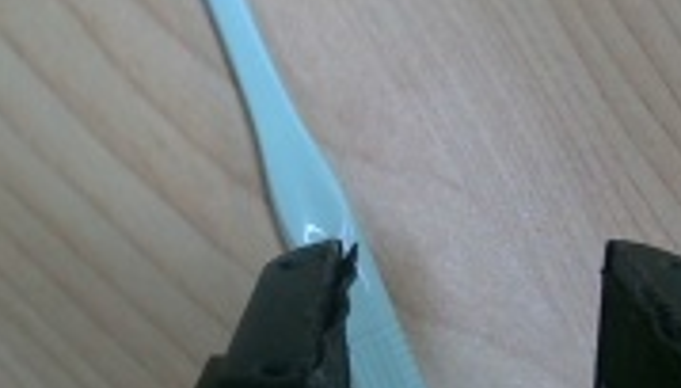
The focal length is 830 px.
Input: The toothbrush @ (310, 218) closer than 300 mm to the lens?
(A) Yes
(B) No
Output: A
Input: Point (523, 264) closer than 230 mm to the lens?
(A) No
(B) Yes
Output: B
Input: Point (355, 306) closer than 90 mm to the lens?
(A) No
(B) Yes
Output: A
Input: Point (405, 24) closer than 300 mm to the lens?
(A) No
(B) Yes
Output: B
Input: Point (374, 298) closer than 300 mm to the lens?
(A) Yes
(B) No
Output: A
